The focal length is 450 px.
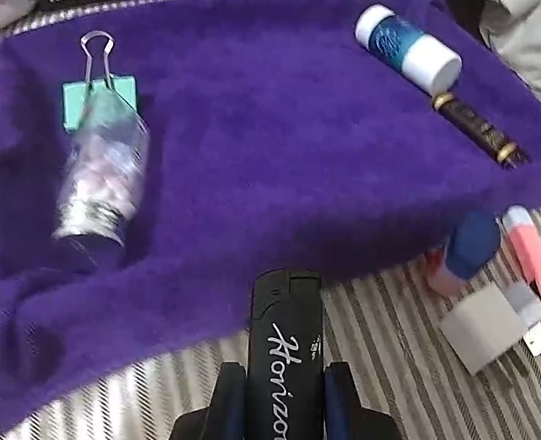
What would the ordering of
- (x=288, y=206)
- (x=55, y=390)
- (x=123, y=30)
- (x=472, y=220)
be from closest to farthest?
(x=55, y=390) → (x=472, y=220) → (x=288, y=206) → (x=123, y=30)

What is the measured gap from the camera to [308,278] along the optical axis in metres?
0.13

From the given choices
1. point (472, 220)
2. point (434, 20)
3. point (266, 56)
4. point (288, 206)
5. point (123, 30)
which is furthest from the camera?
point (434, 20)

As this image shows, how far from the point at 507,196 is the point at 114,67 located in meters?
0.25

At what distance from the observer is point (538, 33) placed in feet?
1.02

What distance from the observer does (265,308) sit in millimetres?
127

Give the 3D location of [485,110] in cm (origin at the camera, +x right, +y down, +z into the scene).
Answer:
(15.7, -8.4, 29.5)

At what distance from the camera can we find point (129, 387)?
157 mm

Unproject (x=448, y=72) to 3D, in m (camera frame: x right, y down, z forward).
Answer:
(0.121, -0.104, 0.278)

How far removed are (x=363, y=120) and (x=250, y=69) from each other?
0.270 ft

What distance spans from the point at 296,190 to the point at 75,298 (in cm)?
12.2

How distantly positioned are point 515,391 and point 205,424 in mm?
155

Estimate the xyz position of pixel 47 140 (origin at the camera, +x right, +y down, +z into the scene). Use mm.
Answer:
(-121, -45, 219)

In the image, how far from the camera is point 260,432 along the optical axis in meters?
0.11

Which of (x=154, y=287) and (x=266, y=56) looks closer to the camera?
(x=154, y=287)

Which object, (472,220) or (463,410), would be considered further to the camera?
(472,220)

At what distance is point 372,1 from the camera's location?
12.78 inches

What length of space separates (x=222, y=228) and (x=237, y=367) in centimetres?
9.4

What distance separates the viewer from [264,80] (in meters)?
0.28

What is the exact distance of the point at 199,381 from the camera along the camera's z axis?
16.3 cm

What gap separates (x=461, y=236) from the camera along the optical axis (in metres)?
0.18

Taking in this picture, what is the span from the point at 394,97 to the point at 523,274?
14.3cm

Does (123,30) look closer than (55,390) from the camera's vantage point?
No
